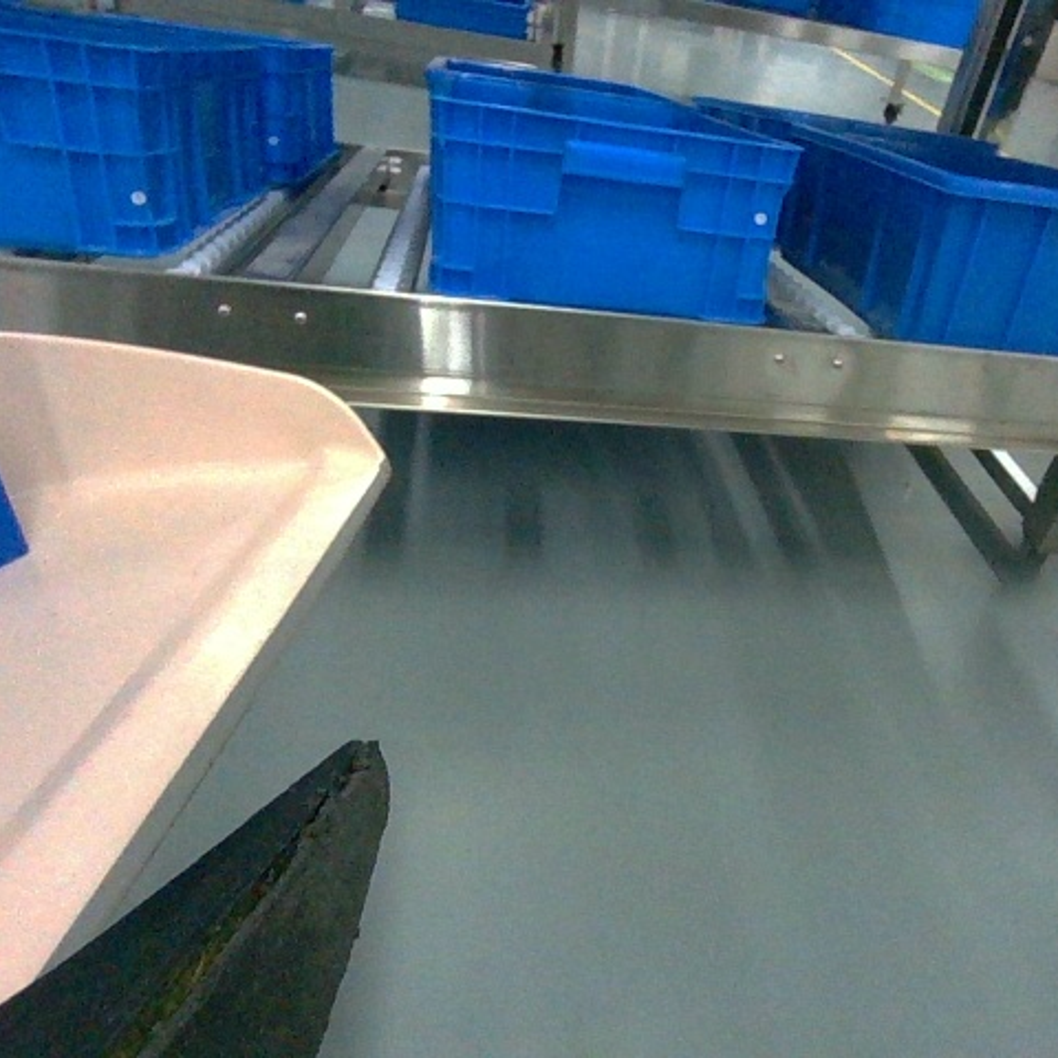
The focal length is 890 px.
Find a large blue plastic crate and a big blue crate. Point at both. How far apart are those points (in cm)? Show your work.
Large blue plastic crate: pixel (91, 133), depth: about 72.5 cm
Big blue crate: pixel (580, 192), depth: about 79.4 cm
Difference in the image plane: about 39.7 cm
Depth difference = 79.4 - 72.5 = 6.9 cm
Total distance = sqrt(difference in the image plane^2 + depth difference^2) = sqrt(39.7^2 + 6.9^2) = 40.3 cm
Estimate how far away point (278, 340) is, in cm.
67.7
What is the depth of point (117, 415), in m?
0.28
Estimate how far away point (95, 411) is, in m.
0.28
